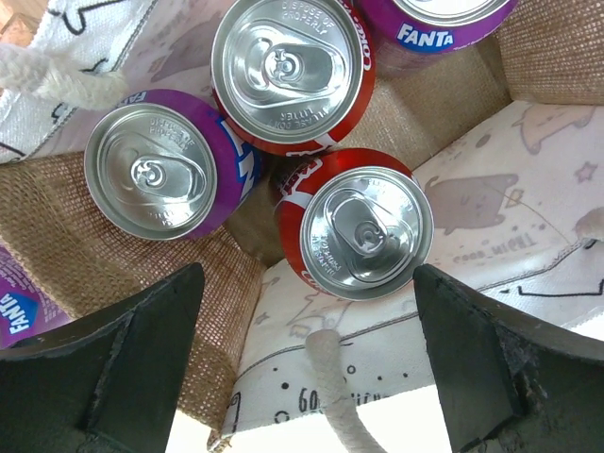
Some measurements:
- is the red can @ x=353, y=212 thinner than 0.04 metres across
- No.
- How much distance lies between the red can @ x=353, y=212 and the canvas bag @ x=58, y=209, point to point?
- 0.106 metres.
